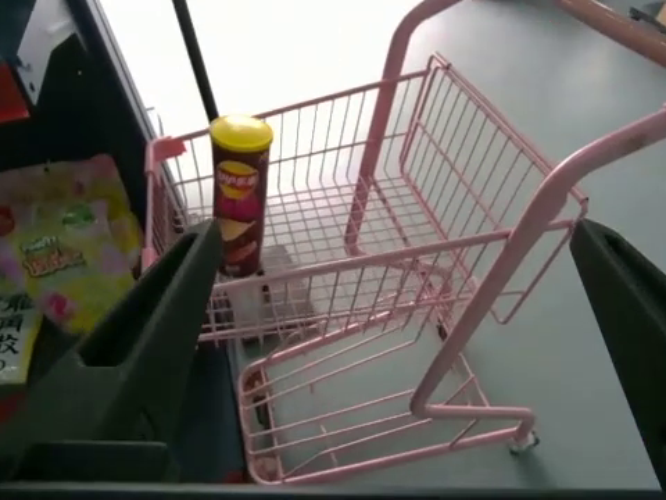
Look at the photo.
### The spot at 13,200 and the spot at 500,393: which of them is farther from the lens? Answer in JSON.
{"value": "spot at 500,393"}

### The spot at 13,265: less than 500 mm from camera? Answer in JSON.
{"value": false}

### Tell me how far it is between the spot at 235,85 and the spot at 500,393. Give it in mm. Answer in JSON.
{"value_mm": 1847}

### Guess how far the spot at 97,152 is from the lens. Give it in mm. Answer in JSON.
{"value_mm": 669}

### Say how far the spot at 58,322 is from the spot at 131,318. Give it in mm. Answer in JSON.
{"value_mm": 681}

